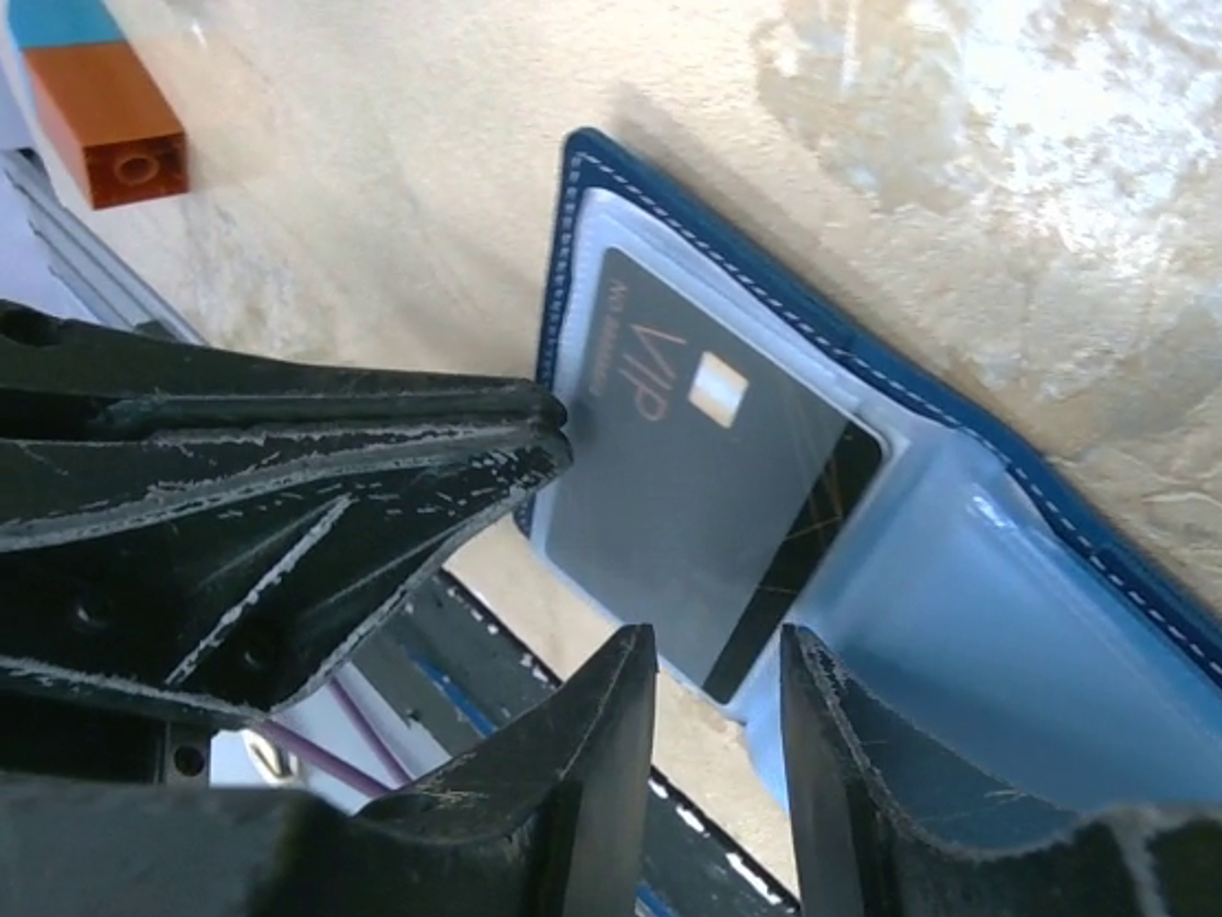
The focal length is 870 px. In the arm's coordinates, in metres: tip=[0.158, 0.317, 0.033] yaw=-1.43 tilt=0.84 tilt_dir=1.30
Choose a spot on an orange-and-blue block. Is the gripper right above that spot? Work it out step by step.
Orange-and-blue block: pixel (100, 100)
Spot straight below the gripper: (763, 613)
Error right in the picture ≈ -0.279 m
Error up in the picture ≈ 0.065 m
Picture right, in the arm's axes = (cos(yaw), sin(yaw)) = (cos(-1.43), sin(-1.43)) = (0.140, -0.990)
Picture up, in the arm's axes = (-sin(yaw), cos(yaw)) = (0.990, 0.140)
Move = error right × picture right + error up × picture up = -0.279 × (0.140, -0.990) + 0.065 × (0.990, 0.140) = (0.025, 0.285) m
Target = tip + move = (0.158, 0.317) + (0.025, 0.285) = (0.183, 0.602) m
Distance to move = √(0.025² + 0.285²) = 0.286 m
Lined up (within 0.02 m)? 0.286 ≥ 0.02, so no
